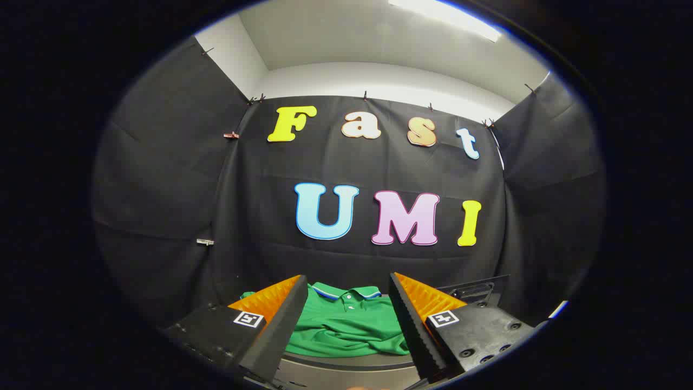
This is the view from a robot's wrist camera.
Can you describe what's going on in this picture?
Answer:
A fisheye view shows a gripper with two orange and black fingers in front of a green collared shirt, with colourful letters on a black cloth backdrop behind it.
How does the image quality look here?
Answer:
It's a fairly clear fisheye shot with dark corners around a rounded view.
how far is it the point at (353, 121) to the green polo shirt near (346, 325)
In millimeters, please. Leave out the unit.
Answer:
1221
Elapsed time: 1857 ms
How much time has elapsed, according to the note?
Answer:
The elapsed time is 1857 ms.
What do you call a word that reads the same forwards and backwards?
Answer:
It's called a palindrome.
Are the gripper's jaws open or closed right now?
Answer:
They're open.
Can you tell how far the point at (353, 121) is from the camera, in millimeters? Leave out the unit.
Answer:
1091
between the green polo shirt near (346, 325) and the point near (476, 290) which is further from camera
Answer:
point near (476, 290)
